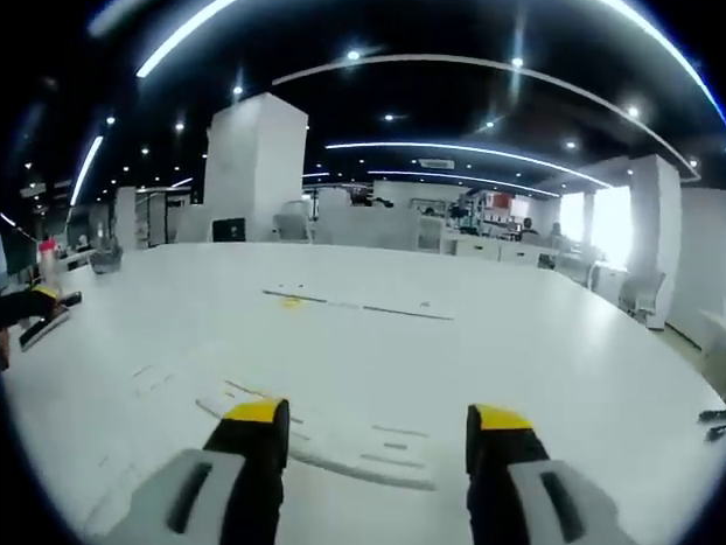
d(the long strip located at <360, 305>, the table located at <553, 341>) ... 233 mm
depth of the table located at <553, 341> ... 196 mm
measured depth of the long strip located at <360, 305> ... 300 mm
measured depth of the spot at <388, 138> ... 4022 mm
the spot at <456, 133> z distance from camera ... 3639 mm
nearer of the spot at <421, 311> and the spot at <441, 153> ... the spot at <421, 311>
depth to the spot at <476, 103> ... 2691 mm
the spot at <238, 427> z distance from camera ... 70 mm
